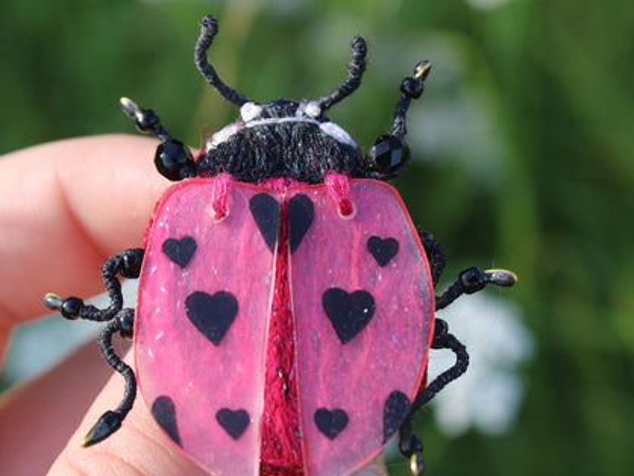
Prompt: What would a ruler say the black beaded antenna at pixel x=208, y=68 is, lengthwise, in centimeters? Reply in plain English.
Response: That's around 1 cm.

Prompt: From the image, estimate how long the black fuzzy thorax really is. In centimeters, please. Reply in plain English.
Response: It comes to about 2 cm.

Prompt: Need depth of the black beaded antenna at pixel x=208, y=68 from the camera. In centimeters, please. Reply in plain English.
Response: Estimated at 15 cm.

